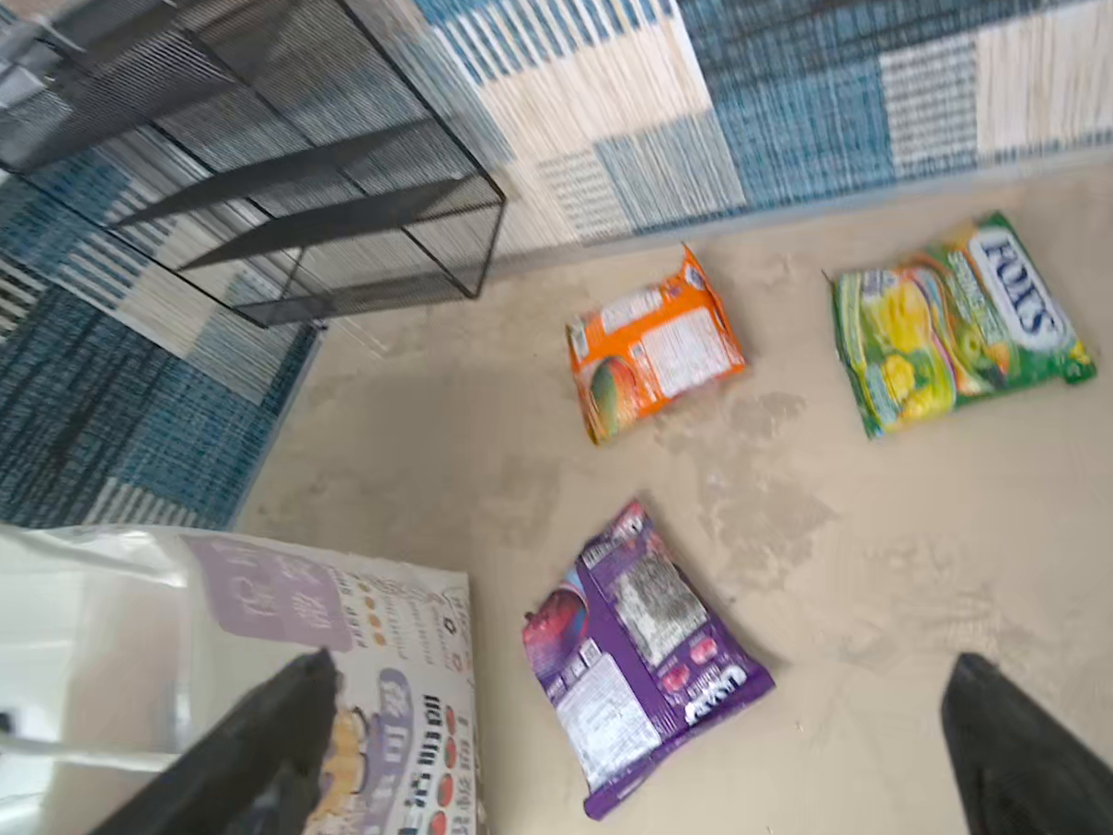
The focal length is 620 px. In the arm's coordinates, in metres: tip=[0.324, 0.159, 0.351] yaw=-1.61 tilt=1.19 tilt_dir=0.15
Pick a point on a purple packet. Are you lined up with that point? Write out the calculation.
Purple packet: pixel (644, 673)
Spot straight below the gripper: (891, 822)
Gap right in the picture ≈ -0.130 m
Gap up in the picture ≈ 0.075 m
Picture right, in the arm's axes = (cos(yaw), sin(yaw)) = (cos(-1.61), sin(-1.61)) = (-0.039, -0.999)
Picture up, in the arm's axes = (-sin(yaw), cos(yaw)) = (0.999, -0.039)
Move = gap right × picture right + gap up × picture up = -0.130 × (-0.039, -0.999) + 0.075 × (0.999, -0.039) = (0.080, 0.127) m
Target = tip + move = (0.324, 0.159) + (0.080, 0.127) = (0.404, 0.286) m
Distance to move = √(0.080² + 0.127²) = 0.150 m
Lined up (within 0.02 m)? 0.150 ≥ 0.02, so no
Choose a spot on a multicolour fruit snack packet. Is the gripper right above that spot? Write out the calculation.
Multicolour fruit snack packet: pixel (957, 331)
Spot straight below the gripper: (891, 822)
Gap right in the picture ≈ 0.112 m
Gap up in the picture ≈ 0.254 m
Picture right, in the arm's axes = (cos(yaw), sin(yaw)) = (cos(-1.61), sin(-1.61)) = (-0.039, -0.999)
Picture up, in the arm's axes = (-sin(yaw), cos(yaw)) = (0.999, -0.039)
Move = gap right × picture right + gap up × picture up = 0.112 × (-0.039, -0.999) + 0.254 × (0.999, -0.039) = (0.249, -0.122) m
Target = tip + move = (0.324, 0.159) + (0.249, -0.122) = (0.573, 0.037) m
Distance to move = √(0.249² + (-0.122)²) = 0.277 m
Lined up (within 0.02 m)? 0.277 ≥ 0.02, so no
